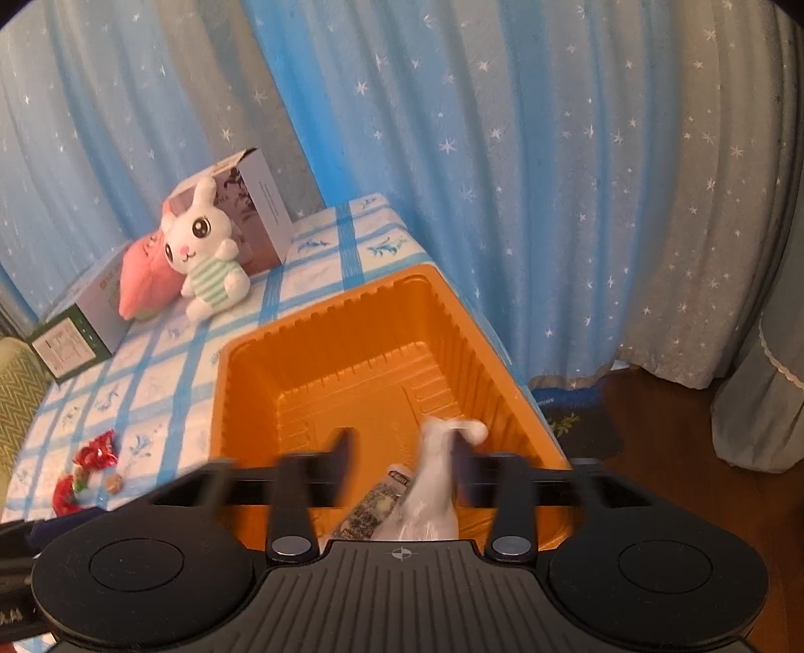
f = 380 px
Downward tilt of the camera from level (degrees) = 40°
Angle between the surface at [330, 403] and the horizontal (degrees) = 1°
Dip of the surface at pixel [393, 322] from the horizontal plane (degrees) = 72°
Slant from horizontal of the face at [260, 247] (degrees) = 88°
